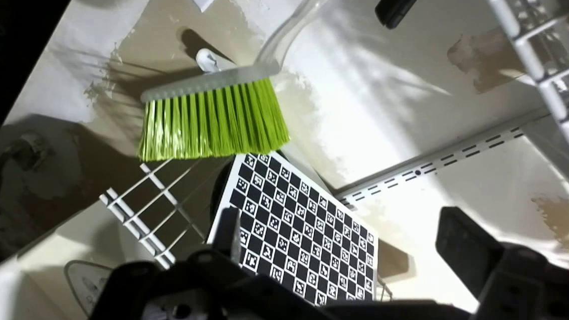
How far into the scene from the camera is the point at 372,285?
0.55m

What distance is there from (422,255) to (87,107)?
29.32 inches

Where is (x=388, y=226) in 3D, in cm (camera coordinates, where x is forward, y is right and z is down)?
(66.0, 18.5, 11.9)

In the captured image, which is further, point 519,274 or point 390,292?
point 390,292

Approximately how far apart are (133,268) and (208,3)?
54.7 centimetres

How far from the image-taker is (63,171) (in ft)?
3.07

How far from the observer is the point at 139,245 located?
562 mm

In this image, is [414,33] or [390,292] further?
[390,292]

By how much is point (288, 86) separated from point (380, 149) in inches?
7.14

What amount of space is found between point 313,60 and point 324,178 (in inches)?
8.40

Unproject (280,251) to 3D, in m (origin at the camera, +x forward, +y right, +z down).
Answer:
(0.442, -0.005, 0.111)

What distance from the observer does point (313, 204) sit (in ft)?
1.70

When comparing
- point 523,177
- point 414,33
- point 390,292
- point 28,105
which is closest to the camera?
point 414,33

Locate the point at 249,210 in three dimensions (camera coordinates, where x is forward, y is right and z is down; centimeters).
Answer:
(42.9, -4.1, 6.0)

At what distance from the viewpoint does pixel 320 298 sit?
18.14 inches

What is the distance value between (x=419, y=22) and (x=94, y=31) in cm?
56.4

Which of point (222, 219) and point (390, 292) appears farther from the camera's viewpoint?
point (390, 292)

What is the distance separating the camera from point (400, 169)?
59.7 cm

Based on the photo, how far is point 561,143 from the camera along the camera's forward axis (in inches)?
16.05

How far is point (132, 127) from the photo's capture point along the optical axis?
0.77 meters

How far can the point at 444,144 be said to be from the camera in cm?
55.5

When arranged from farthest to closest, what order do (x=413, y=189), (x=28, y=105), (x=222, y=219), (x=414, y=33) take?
(x=28, y=105) > (x=413, y=189) > (x=414, y=33) > (x=222, y=219)

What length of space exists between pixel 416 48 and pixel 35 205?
112.6cm
